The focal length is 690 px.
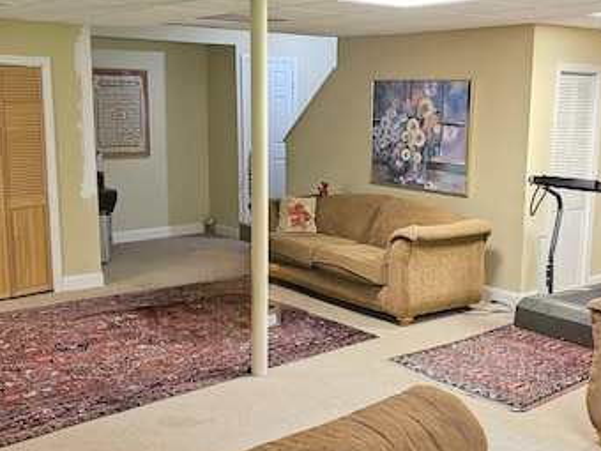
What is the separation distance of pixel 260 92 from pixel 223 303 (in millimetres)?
2338

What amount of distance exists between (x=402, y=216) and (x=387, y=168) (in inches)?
29.1

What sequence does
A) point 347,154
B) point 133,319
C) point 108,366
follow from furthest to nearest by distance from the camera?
point 347,154
point 133,319
point 108,366

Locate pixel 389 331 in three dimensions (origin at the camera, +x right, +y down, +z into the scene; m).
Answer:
(0.67, 0.79, 5.22)

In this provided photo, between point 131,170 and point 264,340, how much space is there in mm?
4397

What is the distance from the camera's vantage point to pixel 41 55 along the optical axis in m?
5.81

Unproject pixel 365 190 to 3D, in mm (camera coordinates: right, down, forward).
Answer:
(653, -359, 6923)

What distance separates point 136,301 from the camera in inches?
230

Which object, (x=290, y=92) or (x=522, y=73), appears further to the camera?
(x=290, y=92)

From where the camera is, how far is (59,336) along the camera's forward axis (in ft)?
16.3

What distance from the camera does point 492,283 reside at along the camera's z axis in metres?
5.88

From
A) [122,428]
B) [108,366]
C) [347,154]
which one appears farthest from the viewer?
[347,154]

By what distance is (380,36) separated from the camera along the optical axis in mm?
6577

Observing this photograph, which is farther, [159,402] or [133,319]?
[133,319]

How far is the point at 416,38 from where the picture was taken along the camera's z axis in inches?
246

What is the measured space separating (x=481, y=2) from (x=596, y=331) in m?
2.09

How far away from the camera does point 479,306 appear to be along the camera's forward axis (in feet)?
19.0

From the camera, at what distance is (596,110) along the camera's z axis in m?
5.88

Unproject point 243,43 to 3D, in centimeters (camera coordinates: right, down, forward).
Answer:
(-66, -210, 790)

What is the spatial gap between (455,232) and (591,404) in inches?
82.5

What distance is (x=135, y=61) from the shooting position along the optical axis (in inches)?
312

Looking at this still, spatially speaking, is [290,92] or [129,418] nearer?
[129,418]

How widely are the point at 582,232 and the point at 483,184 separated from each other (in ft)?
3.50
